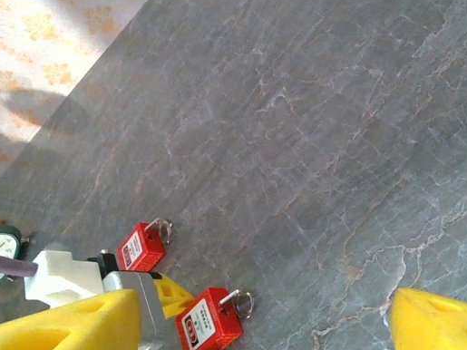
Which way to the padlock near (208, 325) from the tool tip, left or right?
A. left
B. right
A
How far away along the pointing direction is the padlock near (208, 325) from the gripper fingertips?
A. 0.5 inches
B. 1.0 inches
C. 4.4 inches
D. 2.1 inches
C
